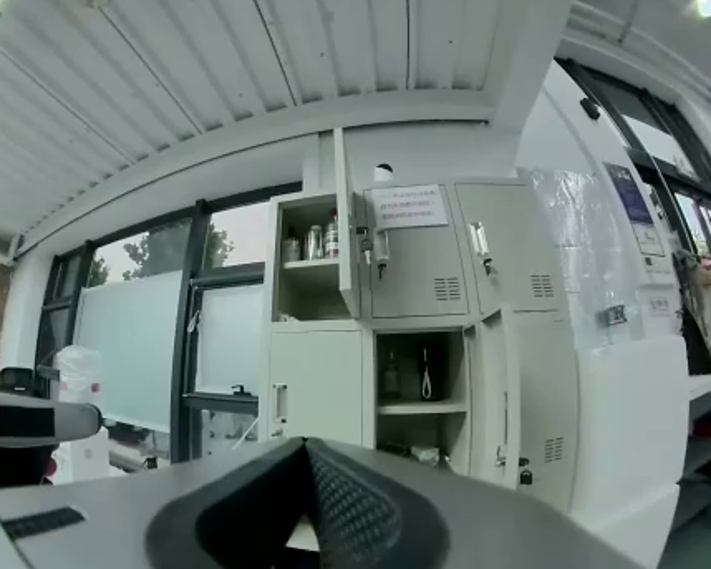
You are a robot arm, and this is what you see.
The spot at (178,347) is at a depth of 4.5 feet.
The spot at (279,292) is at a depth of 2.5 feet.
The spot at (184,106) is at a depth of 4.3 feet.
The spot at (270,452) is at a depth of 0.3 feet.
The spot at (385,118) is at a depth of 4.9 feet.
The spot at (451,118) is at a depth of 4.8 feet.
